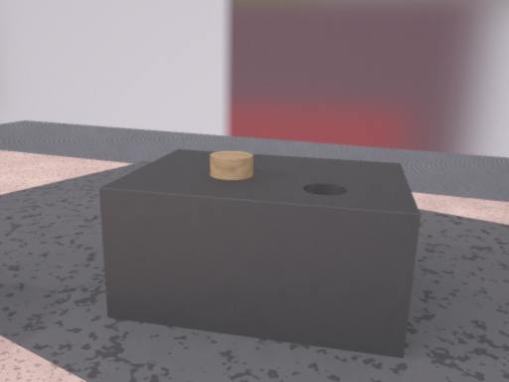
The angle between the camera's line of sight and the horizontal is 16°.
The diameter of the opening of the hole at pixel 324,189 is 21 mm.
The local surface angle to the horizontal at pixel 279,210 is 90°.
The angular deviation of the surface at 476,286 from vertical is 90°.
